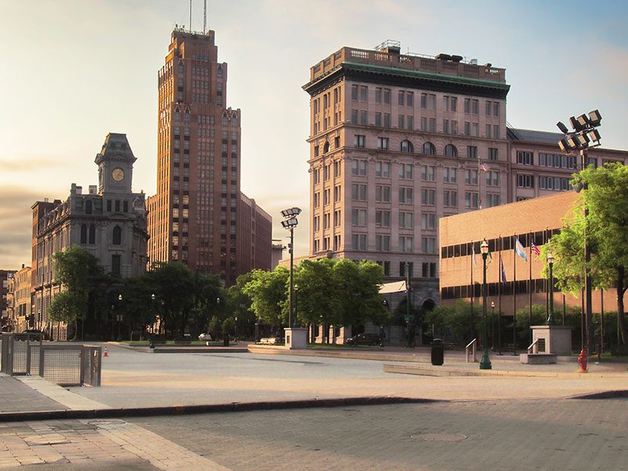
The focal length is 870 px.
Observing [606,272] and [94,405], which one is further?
[606,272]

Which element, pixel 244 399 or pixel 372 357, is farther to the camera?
pixel 372 357

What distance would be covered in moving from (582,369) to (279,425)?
77.8 ft

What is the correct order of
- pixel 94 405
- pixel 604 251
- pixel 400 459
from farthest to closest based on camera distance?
1. pixel 604 251
2. pixel 94 405
3. pixel 400 459

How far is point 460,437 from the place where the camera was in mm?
14045

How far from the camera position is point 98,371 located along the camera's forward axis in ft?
78.7

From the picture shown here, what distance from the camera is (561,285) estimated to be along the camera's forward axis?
58.6 metres

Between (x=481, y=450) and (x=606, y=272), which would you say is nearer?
(x=481, y=450)

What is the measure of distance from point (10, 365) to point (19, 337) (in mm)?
2173

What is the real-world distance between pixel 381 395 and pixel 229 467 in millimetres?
9746

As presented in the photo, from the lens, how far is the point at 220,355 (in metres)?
62.3

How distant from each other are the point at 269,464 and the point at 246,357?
4684 centimetres

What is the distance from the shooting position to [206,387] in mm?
24971

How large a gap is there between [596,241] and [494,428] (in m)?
41.1

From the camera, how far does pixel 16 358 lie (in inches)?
1101

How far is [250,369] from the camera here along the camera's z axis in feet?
129

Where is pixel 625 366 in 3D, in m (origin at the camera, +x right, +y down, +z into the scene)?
(15.16, 6.37, 42.55)

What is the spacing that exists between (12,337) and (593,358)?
1344 inches

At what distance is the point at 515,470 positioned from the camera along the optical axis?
11076mm

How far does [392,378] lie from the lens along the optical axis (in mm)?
30935

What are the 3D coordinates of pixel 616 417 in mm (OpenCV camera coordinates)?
(6019, 3615, 17370)

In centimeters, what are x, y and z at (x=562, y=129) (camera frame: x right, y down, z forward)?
(1482, -634, 5208)

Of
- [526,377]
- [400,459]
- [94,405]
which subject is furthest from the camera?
[526,377]
